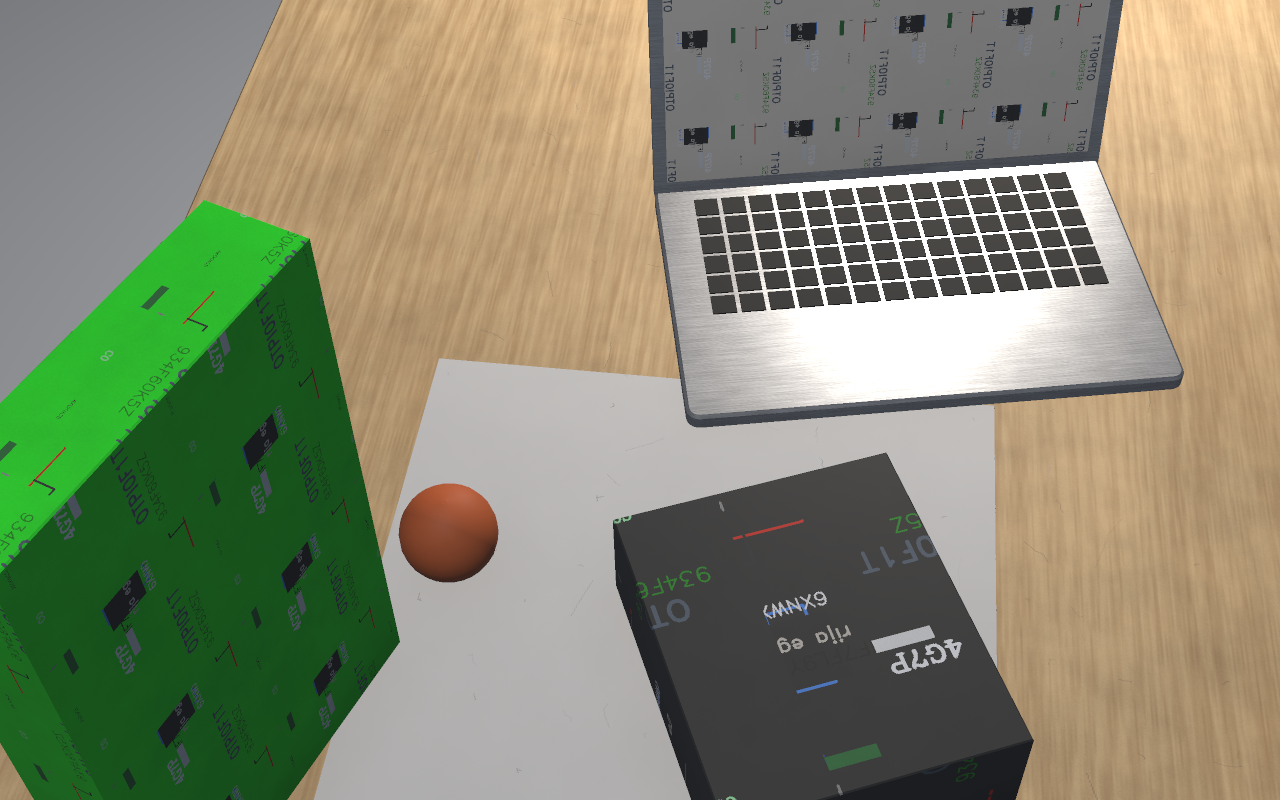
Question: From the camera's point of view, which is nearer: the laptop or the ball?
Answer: The ball is closest.

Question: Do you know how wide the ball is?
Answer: 55 millimetres wide.

